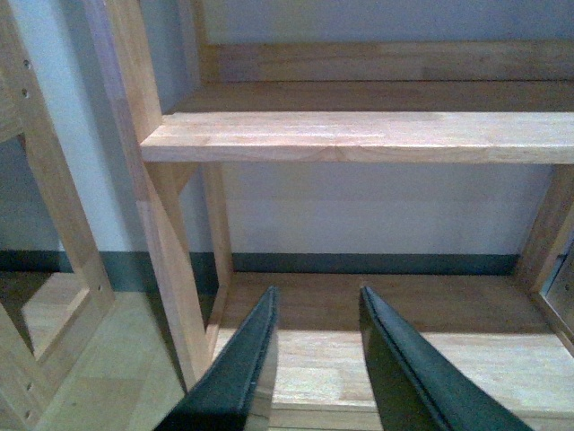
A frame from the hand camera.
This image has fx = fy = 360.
Question: which one is more distant the surface at x=394, y=357 or the surface at x=526, y=70
(A) the surface at x=526, y=70
(B) the surface at x=394, y=357
Answer: (A)

Question: Give an estimate of the distance between the surface at x=526, y=70 and the surface at x=165, y=241.
(A) 58.6 centimeters
(B) 32.3 centimeters
Answer: (A)

Question: Would you say the surface at x=534, y=412 or the surface at x=165, y=241 is farther from the camera?
(A) the surface at x=165, y=241
(B) the surface at x=534, y=412
Answer: (B)

Question: Length of the straight line joining the surface at x=5, y=353 and the surface at x=85, y=162?
(A) 16.4 centimeters
(B) 73.1 centimeters
(C) 7.8 centimeters
(D) 34.7 centimeters
Answer: (D)

Question: Estimate depth: the surface at x=5, y=353.
(A) 83.7 centimeters
(B) 33.6 centimeters
(C) 53.0 centimeters
(D) 132.1 centimeters
Answer: (C)

Question: What is the true 3D distance from the surface at x=394, y=357 to the surface at x=534, y=412?
(A) 45.1 centimeters
(B) 64.1 centimeters
Answer: (B)

Question: Where along the depth axis is the surface at x=85, y=162, counting from the camera?
(A) 8.5 centimeters
(B) 17.1 centimeters
(C) 68.3 centimeters
(D) 34.1 centimeters
Answer: (C)

